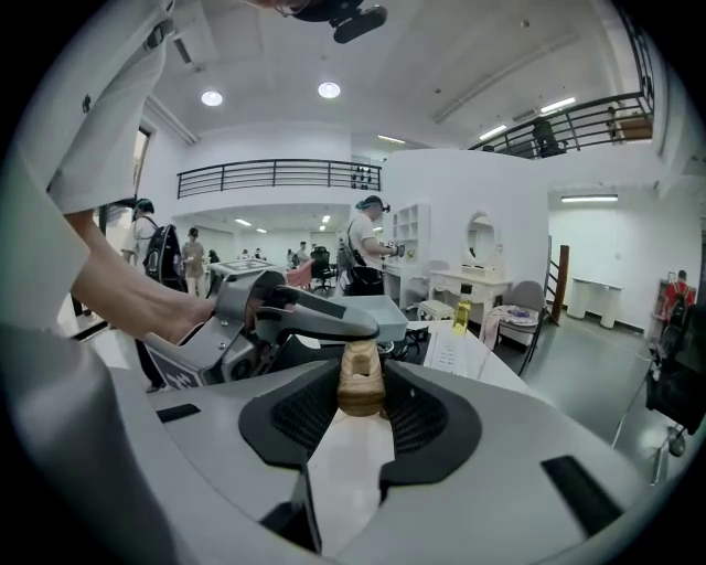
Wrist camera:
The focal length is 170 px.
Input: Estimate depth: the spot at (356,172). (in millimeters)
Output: 4284 millimeters.
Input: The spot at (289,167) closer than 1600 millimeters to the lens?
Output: No.
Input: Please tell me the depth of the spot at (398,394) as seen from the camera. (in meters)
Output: 0.08 meters.
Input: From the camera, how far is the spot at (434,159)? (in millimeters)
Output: 2397 millimeters.
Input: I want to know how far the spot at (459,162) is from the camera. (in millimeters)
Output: 1942 millimeters.
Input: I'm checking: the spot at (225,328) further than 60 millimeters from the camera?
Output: Yes.
